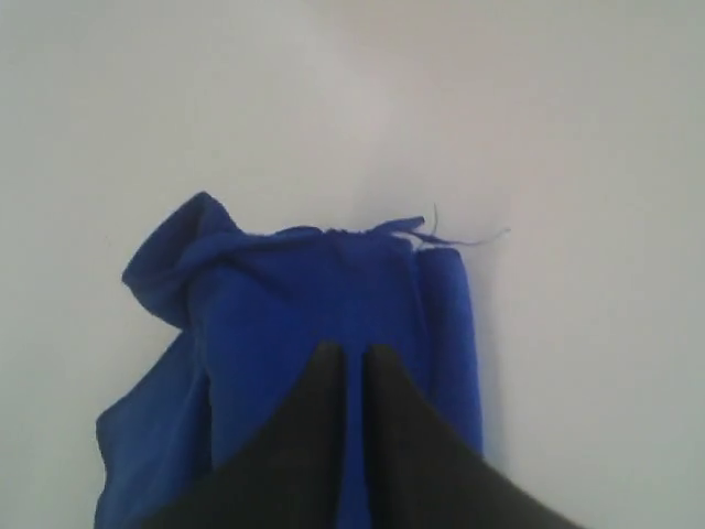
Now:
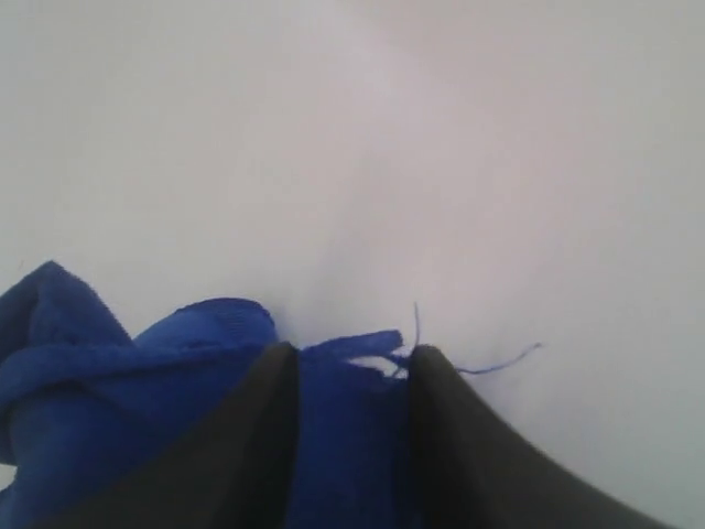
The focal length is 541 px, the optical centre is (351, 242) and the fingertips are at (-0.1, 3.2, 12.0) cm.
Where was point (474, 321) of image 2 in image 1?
[469, 217]
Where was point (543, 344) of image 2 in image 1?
[511, 226]
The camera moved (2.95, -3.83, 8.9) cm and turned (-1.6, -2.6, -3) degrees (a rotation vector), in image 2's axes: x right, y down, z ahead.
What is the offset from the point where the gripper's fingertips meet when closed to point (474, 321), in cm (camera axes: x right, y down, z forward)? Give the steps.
Same point in image 1: (469, 217)
Lens distortion: small
Without the rotation = (469, 217) rotated by (1.6, 2.6, 3) degrees = (497, 208)
Parallax in y = 208 − 321 = -113 px
Pixels from centre = 208 − 242 = -34 px
Depth = (focal length × move down − pixels from centre × move ahead) ÷ parallax = (541 × (-3.83) − (-34) × 8.9) ÷ (-113) = (-2072.03 − (-302.6)) ÷ (-113) = -1769.43 ÷ (-113) = 15.7 cm
Right of the camera = (x − centre x) × depth ÷ focal length = (474 − 351) × 15.7 ÷ 541 = 3.6 cm
Down from the camera = (y − centre y) × depth ÷ focal length = (321 − 242) × 15.7 ÷ 541 = 2.3 cm
From the fingertips = (right, down, depth) − fingertips = (3.6, 2.3, 15.7) − (-0.1, 3.2, 12.0) = (3.7, -0.9, 3.7) cm
Is that point where the fingertips would close? no
